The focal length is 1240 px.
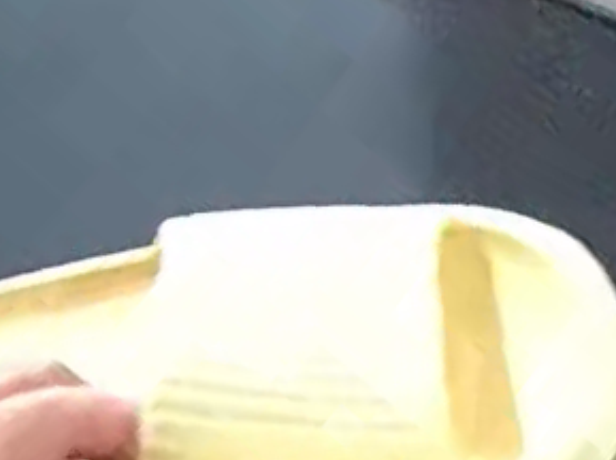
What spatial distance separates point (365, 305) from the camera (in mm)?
354

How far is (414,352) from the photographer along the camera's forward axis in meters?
0.347

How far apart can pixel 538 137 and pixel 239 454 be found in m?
0.410

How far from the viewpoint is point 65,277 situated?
42.0 cm

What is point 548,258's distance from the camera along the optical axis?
35.5 cm

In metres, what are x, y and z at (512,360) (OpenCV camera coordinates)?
(0.057, 0.037, 0.346)

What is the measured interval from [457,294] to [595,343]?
43mm

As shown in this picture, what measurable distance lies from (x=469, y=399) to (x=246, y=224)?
0.286 ft

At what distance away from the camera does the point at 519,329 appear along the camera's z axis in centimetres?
35.0

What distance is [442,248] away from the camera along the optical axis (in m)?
0.362

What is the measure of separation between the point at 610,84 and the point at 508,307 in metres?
0.356

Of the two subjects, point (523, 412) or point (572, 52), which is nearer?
point (523, 412)

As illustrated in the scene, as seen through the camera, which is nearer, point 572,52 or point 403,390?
point 403,390

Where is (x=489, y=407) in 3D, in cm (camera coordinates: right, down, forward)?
(5.0, 4.9, 33.9)

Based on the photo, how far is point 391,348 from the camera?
1.136 feet

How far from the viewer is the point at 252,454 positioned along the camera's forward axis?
0.322m

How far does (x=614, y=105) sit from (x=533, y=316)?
0.353m

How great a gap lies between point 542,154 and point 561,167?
0.047 ft

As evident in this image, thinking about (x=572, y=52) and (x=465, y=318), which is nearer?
(x=465, y=318)

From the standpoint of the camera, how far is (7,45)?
801mm

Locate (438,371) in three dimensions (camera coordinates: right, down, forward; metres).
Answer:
(0.036, 0.039, 0.344)
